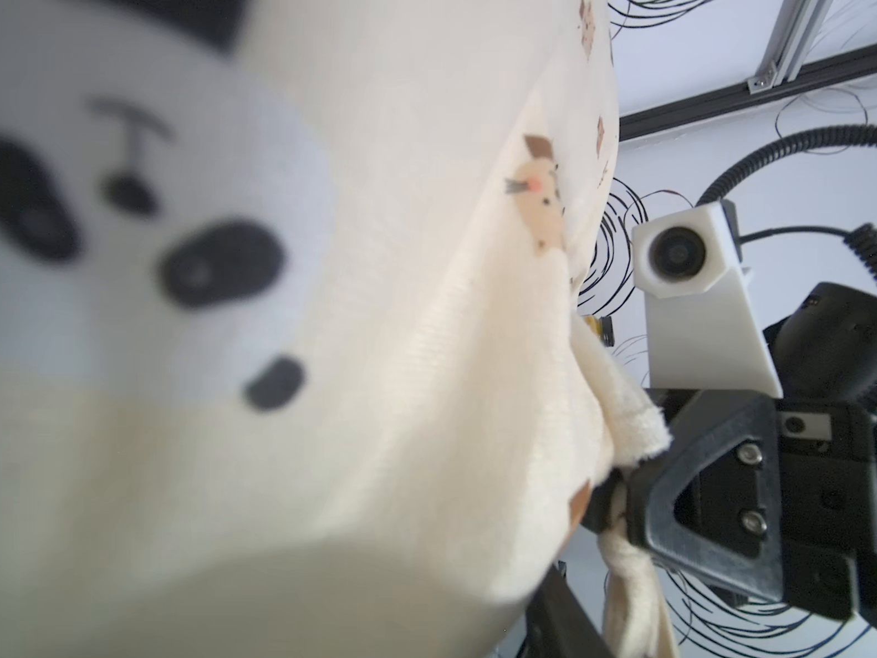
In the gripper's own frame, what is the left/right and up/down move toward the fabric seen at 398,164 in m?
Left by 0.008 metres, up by 0.084 metres
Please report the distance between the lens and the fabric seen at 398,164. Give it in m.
0.048 metres
